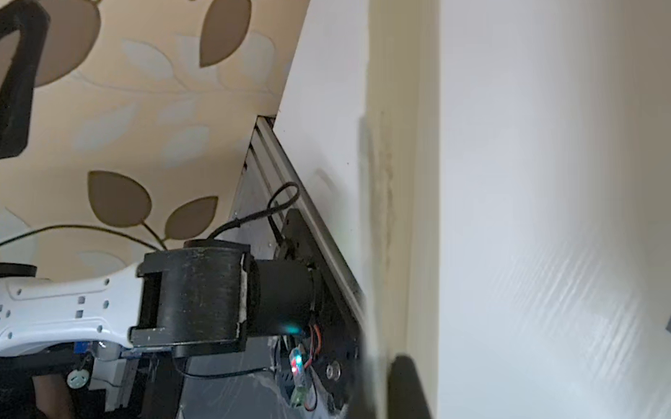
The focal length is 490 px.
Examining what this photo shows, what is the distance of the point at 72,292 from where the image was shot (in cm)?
46.2

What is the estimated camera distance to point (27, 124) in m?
0.294

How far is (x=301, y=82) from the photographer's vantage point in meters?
0.598

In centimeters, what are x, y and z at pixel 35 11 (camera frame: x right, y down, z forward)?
(-16.3, -10.2, 26.6)

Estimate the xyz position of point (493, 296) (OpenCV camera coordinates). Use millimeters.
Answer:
(95, 46, 294)

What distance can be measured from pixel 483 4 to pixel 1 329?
0.472m

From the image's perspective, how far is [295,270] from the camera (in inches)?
18.61

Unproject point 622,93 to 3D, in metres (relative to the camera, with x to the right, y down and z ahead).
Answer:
(0.141, -0.053, 0.221)

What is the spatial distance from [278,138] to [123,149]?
21.9cm

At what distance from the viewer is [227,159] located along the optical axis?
0.757m

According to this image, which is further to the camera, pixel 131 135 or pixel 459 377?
pixel 131 135

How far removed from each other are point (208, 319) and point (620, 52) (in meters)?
0.340

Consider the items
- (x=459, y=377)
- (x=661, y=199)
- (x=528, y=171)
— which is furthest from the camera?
(x=459, y=377)

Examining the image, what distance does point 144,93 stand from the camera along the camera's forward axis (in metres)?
0.660

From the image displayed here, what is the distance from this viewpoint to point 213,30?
2.119ft

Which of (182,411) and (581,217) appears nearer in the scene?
(581,217)

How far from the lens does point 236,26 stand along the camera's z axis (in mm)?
652

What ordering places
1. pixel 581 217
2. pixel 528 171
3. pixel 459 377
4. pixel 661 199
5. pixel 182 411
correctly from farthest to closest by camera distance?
pixel 182 411 > pixel 459 377 > pixel 528 171 > pixel 581 217 > pixel 661 199

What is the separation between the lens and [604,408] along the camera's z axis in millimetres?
231

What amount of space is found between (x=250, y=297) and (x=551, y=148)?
28.4 centimetres

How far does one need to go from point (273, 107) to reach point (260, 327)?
0.370m

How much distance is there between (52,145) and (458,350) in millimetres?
578

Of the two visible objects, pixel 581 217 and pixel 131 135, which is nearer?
pixel 581 217
